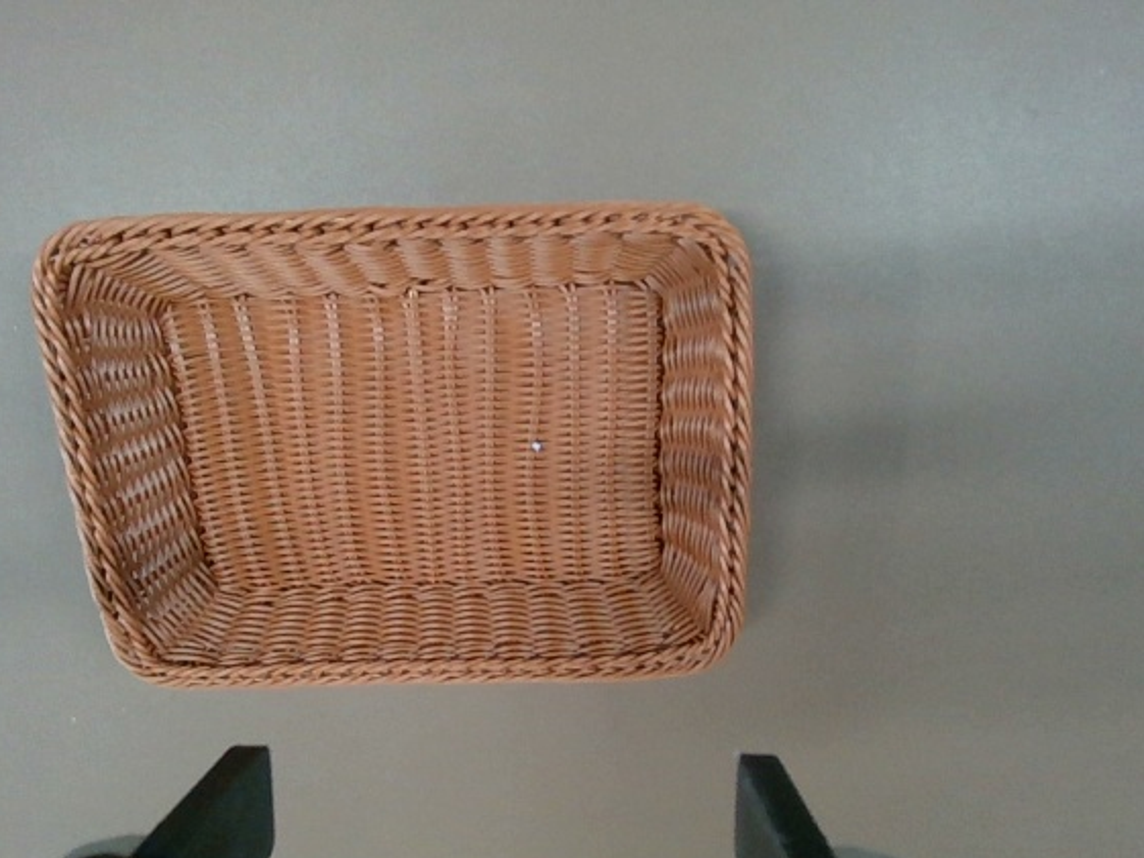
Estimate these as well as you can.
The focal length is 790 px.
Prompt: So how far away from us is the basket in this picture? [millimetres] Just the number.
Response: 455

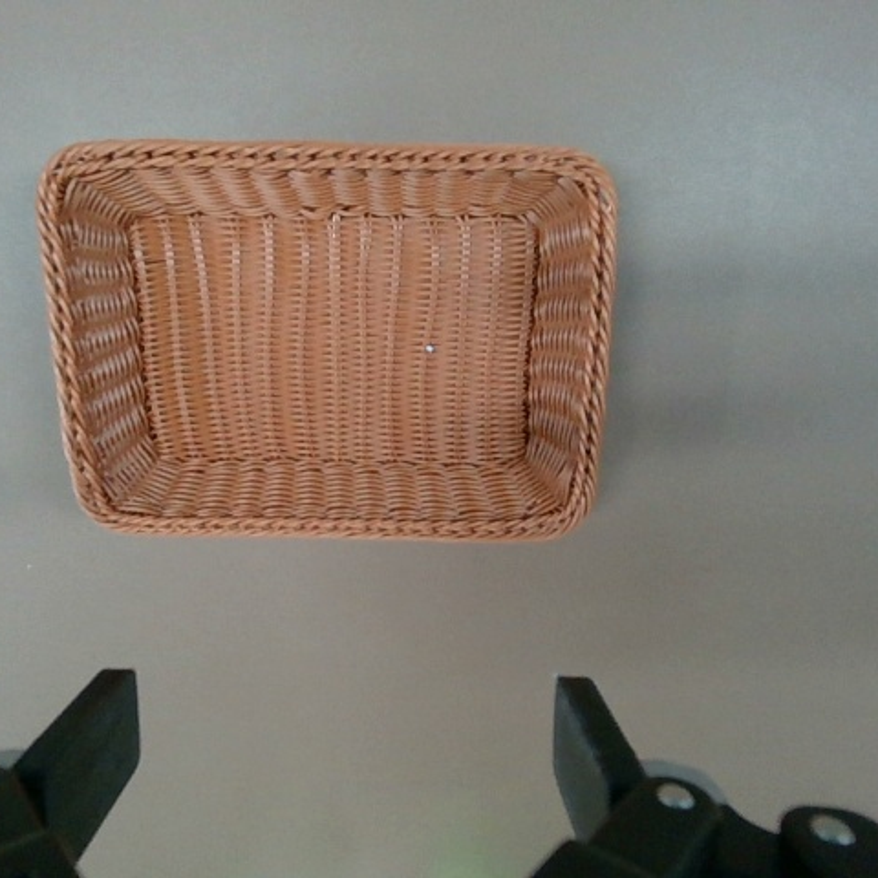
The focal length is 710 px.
Prompt: So how far away from us is the basket in this picture? [millimetres] Just the number.
Response: 495

